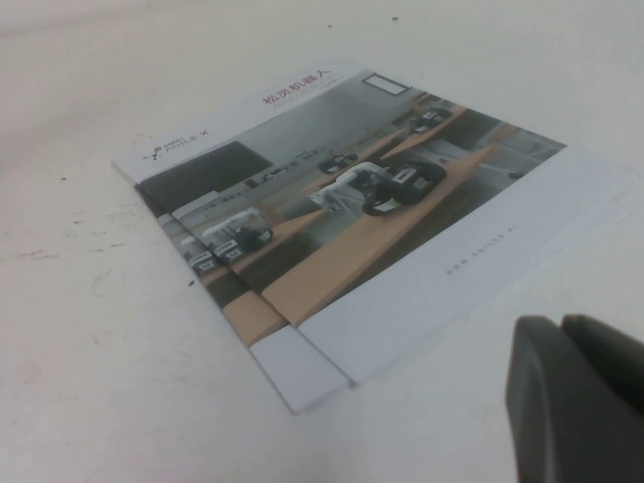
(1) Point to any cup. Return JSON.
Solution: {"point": null}
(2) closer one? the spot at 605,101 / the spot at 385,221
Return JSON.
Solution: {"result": "spot at 385,221"}
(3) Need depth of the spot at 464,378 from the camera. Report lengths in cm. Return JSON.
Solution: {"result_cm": 27.5}
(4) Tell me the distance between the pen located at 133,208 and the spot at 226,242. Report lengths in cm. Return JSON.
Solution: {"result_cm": null}
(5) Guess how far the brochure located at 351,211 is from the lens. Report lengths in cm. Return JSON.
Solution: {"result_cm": 37.9}
